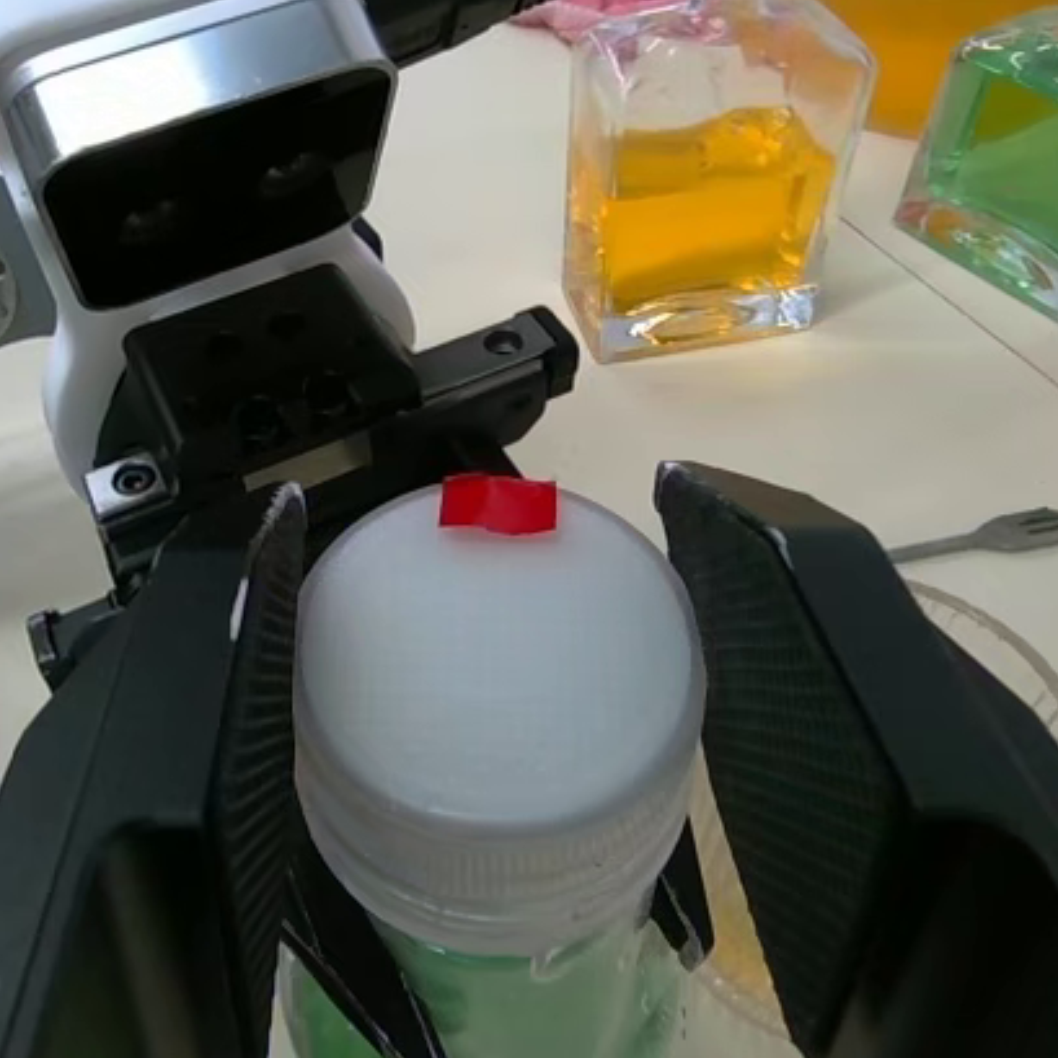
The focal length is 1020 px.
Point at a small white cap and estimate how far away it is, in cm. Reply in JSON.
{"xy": [503, 686], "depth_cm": 8.5}
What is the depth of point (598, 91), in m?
0.354
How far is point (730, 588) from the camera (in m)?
0.087
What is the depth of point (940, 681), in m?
0.062
